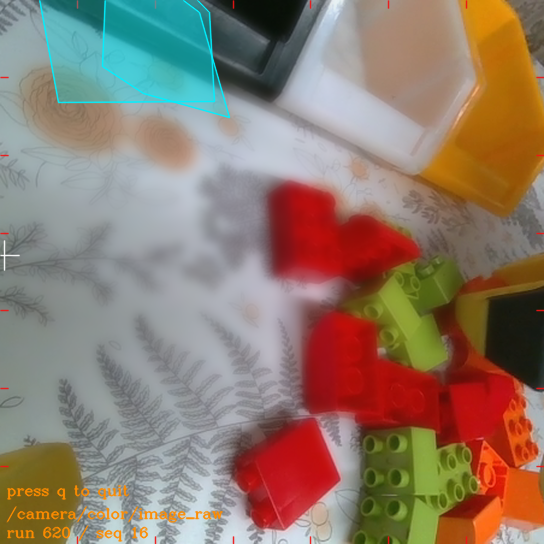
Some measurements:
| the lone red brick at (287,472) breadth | 4.0 centimeters. |
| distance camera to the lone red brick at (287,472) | 19.5 centimeters. |
